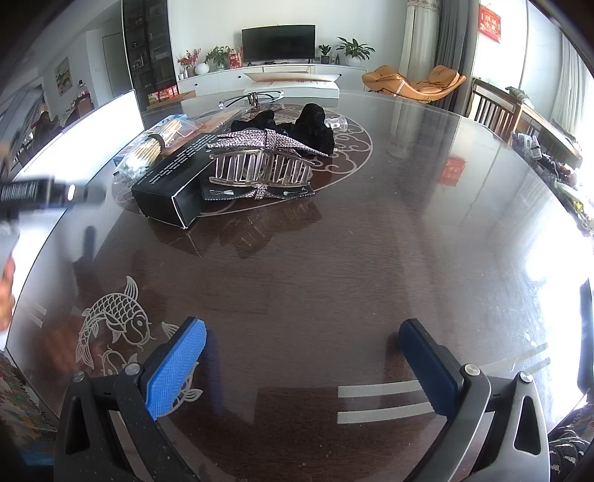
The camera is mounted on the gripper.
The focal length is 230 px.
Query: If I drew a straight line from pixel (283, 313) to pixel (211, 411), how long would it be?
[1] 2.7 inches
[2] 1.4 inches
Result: [1] 2.7 inches
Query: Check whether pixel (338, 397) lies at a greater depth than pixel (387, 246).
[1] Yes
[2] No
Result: [2] No
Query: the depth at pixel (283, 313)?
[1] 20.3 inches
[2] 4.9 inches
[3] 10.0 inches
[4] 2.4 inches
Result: [2] 4.9 inches
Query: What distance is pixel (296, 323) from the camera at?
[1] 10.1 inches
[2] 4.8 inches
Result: [2] 4.8 inches
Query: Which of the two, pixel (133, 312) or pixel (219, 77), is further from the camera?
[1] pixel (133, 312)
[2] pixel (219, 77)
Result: [2] pixel (219, 77)
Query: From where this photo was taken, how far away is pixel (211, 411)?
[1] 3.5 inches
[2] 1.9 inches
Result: [1] 3.5 inches
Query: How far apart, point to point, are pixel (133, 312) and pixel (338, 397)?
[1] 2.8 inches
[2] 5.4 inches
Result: [2] 5.4 inches
